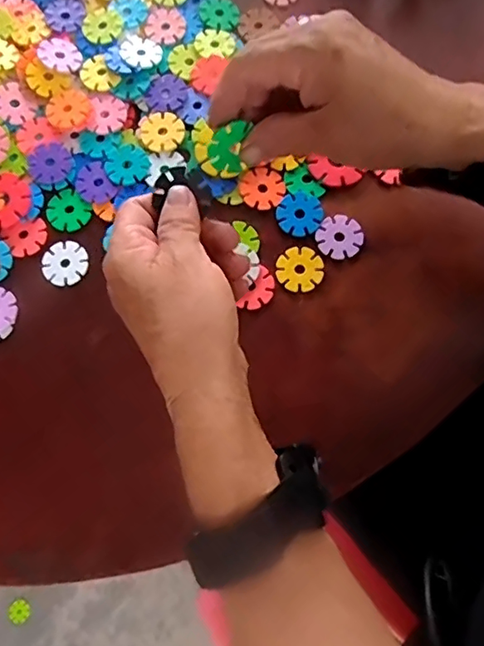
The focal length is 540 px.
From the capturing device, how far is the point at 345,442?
33.2 centimetres

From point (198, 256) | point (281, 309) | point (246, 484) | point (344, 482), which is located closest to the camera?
point (246, 484)

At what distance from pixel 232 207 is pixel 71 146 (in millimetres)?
128

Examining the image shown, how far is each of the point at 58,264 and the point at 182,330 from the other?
169mm

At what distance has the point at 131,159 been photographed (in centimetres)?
38.4

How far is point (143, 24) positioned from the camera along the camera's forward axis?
413 millimetres

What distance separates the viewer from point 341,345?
35.2 cm

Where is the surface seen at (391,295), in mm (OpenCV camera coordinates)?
(99, -18, 355)

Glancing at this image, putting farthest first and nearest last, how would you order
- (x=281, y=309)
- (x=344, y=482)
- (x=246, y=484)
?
(x=281, y=309) > (x=344, y=482) > (x=246, y=484)

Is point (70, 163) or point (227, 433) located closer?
point (227, 433)

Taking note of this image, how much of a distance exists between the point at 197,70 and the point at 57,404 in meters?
0.26

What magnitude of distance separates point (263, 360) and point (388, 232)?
0.403 ft

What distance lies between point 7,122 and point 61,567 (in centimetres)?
30.5

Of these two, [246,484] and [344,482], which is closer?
[246,484]

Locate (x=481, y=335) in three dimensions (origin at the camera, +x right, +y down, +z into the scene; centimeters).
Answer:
(15.2, 0.8, 34.3)

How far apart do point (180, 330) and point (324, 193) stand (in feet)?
0.61

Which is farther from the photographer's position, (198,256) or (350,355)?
(350,355)

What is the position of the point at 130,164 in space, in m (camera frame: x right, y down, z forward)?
(-0.079, -0.113, 0.383)

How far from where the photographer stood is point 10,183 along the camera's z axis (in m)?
0.38

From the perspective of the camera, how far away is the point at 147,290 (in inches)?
9.72

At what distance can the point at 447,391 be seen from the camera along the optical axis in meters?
0.33

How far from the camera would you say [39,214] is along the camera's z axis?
14.97 inches

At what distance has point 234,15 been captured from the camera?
41.6 cm
